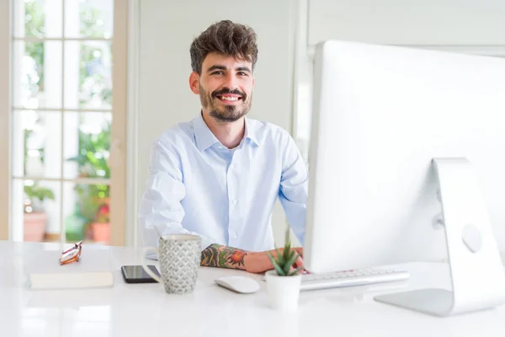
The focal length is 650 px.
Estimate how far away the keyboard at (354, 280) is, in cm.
140.8
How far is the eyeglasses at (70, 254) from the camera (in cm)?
142.5
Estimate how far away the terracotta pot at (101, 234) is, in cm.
347.9
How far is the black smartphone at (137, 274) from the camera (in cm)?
140.0
